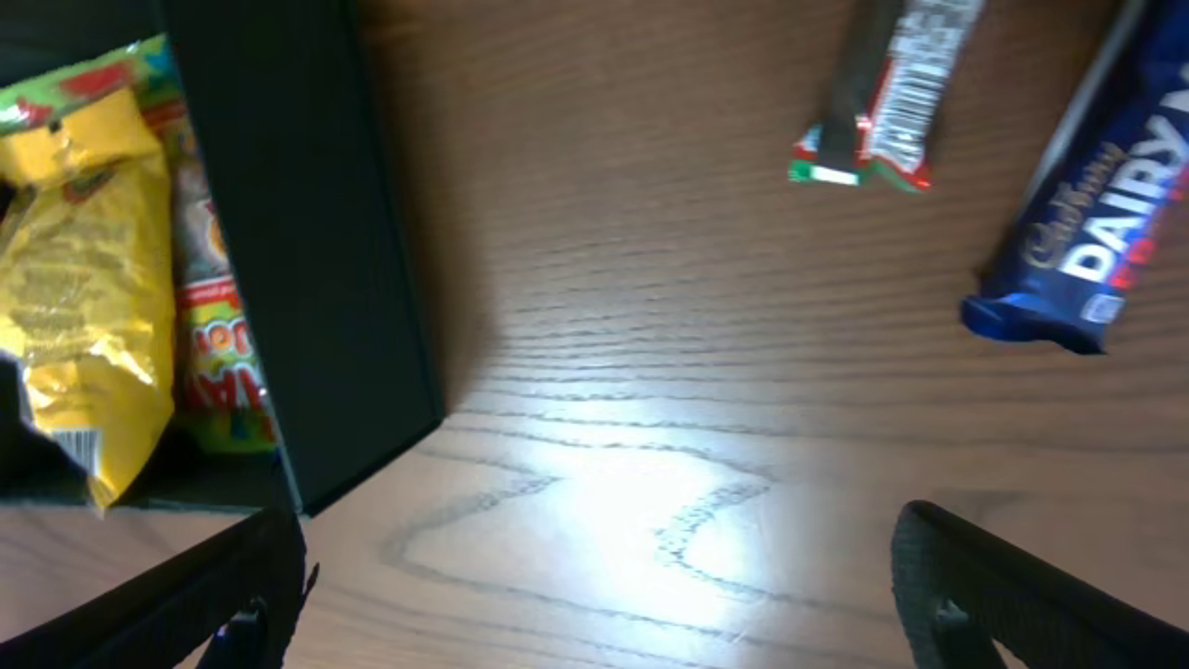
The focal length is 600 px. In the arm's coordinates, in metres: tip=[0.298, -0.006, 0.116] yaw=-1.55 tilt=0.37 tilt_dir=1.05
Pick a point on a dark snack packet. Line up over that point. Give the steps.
Dark snack packet: at (1080, 244)
Going straight down, the gripper lands at: (707, 347)
Error right in the picture ≈ 0.097 m
Error up in the picture ≈ 0.043 m
Picture right, in the arm's axes = (cos(yaw), sin(yaw)) = (cos(-1.55), sin(-1.55)) = (0.021, -1.000)
Picture up, in the arm's axes = (-sin(yaw), cos(yaw)) = (1.000, 0.021)
Move = error right × picture right + error up × picture up = 0.097 × (0.021, -1.000) + 0.043 × (1.000, 0.021) = (0.045, -0.096) m
Target = tip + move = (0.298, -0.006) + (0.045, -0.096) = (0.343, -0.102) m
Distance to move = √(0.045² + (-0.096)²) = 0.106 m
Lined up before the move (within 0.02 m)? 0.106 ≥ 0.02, so no
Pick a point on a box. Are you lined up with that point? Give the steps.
Box: at (266, 52)
Going straight down, the gripper lands at: (707, 347)
Error right in the picture ≈ -0.135 m
Error up in the picture ≈ 0.097 m
Picture right, in the arm's axes = (cos(yaw), sin(yaw)) = (cos(-1.55), sin(-1.55)) = (0.021, -1.000)
Picture up, in the arm's axes = (-sin(yaw), cos(yaw)) = (1.000, 0.021)
Move = error right × picture right + error up × picture up = -0.135 × (0.021, -1.000) + 0.097 × (1.000, 0.021) = (0.094, 0.137) m
Target = tip + move = (0.298, -0.006) + (0.094, 0.137) = (0.392, 0.131) m
Distance to move = √(0.094² + 0.137²) = 0.166 m
Lined up (within 0.02 m)? 0.166 ≥ 0.02, so no
